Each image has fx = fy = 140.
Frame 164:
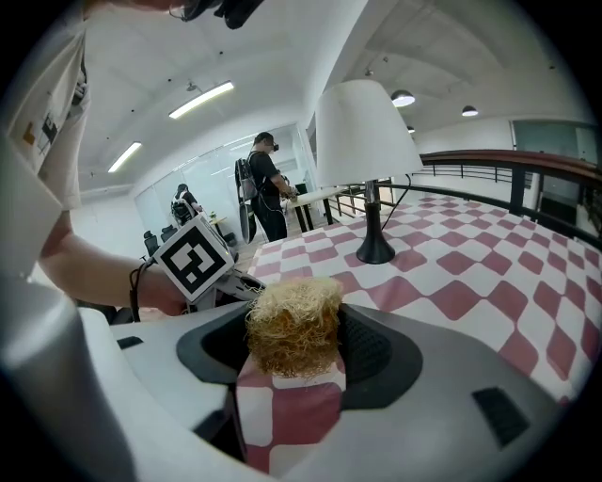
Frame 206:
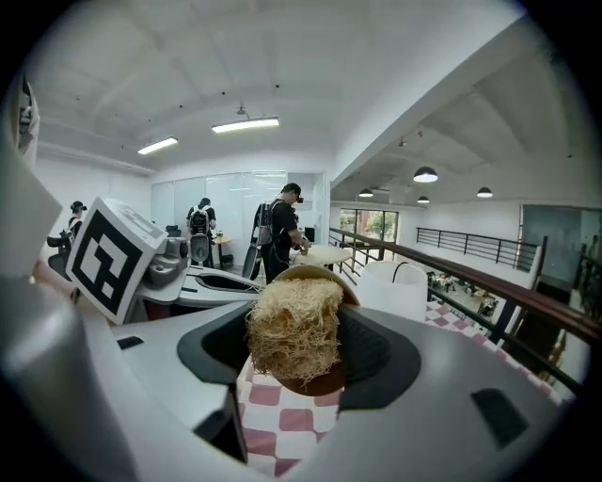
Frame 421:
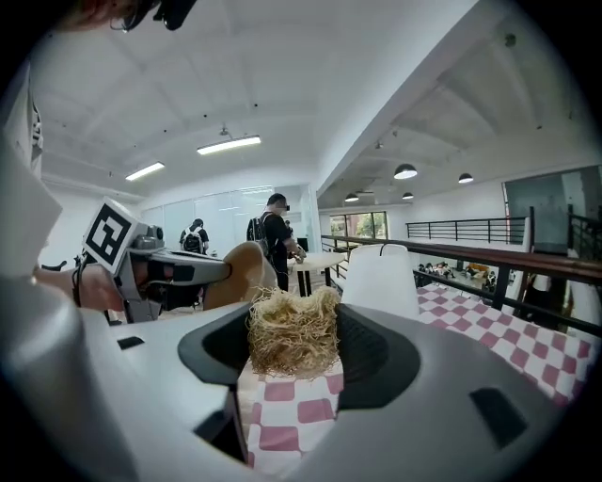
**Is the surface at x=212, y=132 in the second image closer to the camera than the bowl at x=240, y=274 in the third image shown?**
No

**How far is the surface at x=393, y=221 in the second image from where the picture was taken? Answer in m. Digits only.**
6.60

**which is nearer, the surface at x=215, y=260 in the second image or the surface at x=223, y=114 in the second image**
surface at x=223, y=114 in the second image

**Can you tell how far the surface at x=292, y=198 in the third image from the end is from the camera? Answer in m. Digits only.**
1.66

